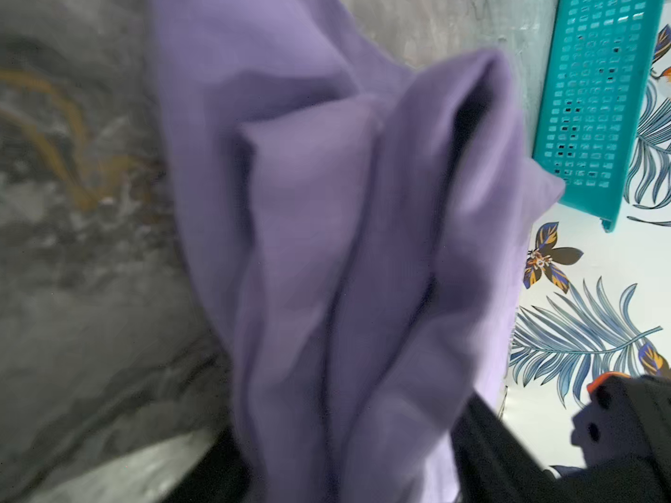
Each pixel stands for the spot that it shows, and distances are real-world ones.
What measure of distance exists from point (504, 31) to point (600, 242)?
483 mm

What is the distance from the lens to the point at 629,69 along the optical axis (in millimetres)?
361

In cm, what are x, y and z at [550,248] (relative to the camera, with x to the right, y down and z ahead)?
(42.2, -0.7, 59.0)

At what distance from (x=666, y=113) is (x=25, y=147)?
2.396 feet

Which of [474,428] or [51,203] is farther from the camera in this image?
[474,428]

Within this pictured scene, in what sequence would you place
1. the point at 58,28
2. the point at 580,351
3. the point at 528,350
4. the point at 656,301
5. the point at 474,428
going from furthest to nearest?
the point at 528,350, the point at 580,351, the point at 656,301, the point at 474,428, the point at 58,28

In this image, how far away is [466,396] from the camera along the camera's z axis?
0.251ft

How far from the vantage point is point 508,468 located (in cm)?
6.9

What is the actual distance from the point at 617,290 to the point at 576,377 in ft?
0.593

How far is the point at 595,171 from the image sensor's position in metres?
0.401

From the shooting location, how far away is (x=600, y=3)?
0.377 m

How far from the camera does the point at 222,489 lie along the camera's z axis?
0.074 meters

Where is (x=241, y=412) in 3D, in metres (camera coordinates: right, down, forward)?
(-0.020, 0.033, 0.075)

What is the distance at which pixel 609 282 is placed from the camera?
542 millimetres

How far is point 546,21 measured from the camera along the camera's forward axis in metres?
0.366

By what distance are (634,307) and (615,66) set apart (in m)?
0.392

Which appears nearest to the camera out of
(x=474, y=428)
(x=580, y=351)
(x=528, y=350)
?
(x=474, y=428)

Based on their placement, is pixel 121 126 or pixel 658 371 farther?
pixel 658 371

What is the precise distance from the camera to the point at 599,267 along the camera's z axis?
1.793 feet

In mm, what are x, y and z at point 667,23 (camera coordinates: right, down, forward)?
(525, -336, 430)

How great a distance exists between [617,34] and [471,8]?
37.2cm

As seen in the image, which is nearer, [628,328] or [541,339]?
[628,328]
